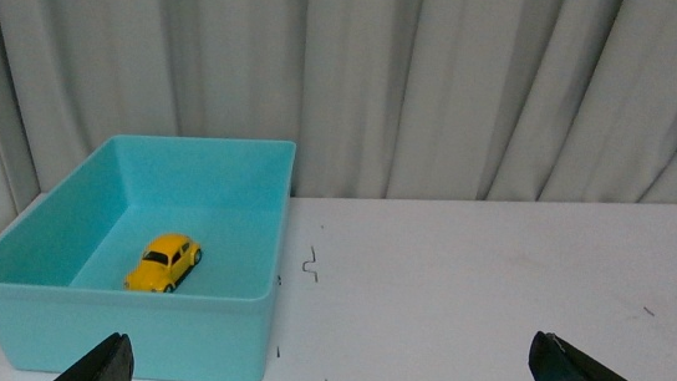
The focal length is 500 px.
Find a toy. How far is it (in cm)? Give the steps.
Pixel: (171, 255)
Endpoints: (143, 253), (181, 279)
Size in pixels = sqrt((181 - 143)**2 + (279 - 253)**2) = 46 px
Physical size ~ 4.7 cm
Depth = focal length * physical size / size in pixels = 500 * 4.7 / 46 = 51.1 cm
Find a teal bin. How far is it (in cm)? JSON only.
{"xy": [123, 199], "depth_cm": 64.1}
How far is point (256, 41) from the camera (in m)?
0.569
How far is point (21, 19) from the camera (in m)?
0.548
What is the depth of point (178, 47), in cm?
58.3
